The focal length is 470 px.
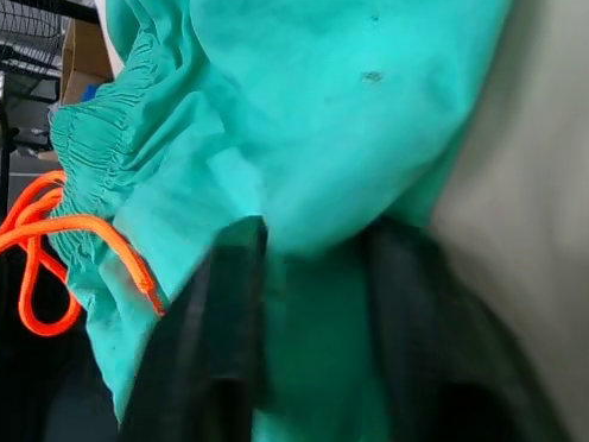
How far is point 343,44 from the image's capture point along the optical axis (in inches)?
3.41

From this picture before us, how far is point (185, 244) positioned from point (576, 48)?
0.093 metres

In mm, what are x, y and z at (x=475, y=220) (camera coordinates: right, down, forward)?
(34, 0, 87)

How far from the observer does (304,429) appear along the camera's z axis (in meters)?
0.084

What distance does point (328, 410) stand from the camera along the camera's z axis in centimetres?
8.4

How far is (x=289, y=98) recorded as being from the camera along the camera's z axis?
3.83 inches

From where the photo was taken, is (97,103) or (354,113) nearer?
(354,113)

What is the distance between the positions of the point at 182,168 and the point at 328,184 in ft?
0.203

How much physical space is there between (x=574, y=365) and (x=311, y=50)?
0.238ft

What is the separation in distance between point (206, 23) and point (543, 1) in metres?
0.072

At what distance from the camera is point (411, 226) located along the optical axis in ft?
0.272

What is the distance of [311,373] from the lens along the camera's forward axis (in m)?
0.083

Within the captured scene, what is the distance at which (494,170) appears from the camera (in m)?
0.085

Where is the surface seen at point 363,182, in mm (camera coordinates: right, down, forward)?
(12, -6, 78)

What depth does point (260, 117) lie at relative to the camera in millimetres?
106

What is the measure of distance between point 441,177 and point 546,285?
0.025 meters

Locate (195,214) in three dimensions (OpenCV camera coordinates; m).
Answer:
(-0.026, -0.002, 0.122)

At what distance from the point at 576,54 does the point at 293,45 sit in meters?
0.051

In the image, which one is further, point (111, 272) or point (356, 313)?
point (111, 272)

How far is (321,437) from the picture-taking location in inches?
3.32

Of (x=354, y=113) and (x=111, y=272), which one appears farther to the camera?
(x=111, y=272)
